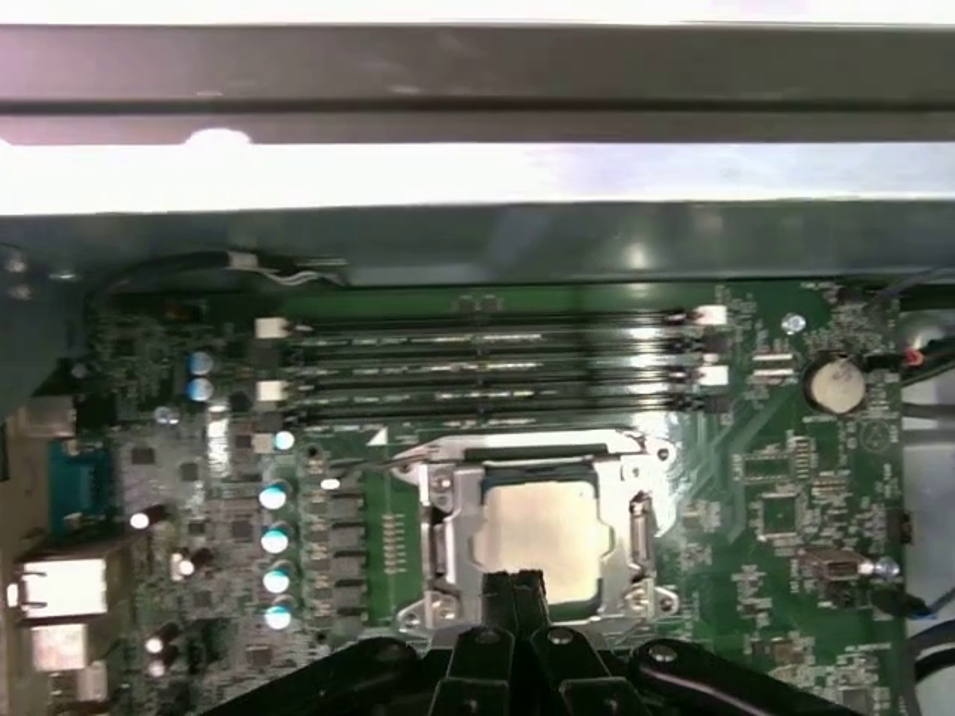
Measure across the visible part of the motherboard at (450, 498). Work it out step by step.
Actual span ≈ 30.8 cm
Edge pixels: (49, 499), (900, 497)
Span in pixels = √((900 − 49)² + (499 − 497)²) = 851 px
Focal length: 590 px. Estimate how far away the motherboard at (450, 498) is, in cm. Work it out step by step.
Depth = focal length × actual span / span in pixels = 590 × 30.8 / 851 = 21.4 cm
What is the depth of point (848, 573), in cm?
21.1
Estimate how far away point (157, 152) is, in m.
0.061
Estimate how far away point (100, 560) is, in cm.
17.7
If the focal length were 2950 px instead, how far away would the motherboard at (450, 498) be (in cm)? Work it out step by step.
Depth = focal length × actual span / span in pixels = 2950 × 30.8 / 851 = 106.8 cm
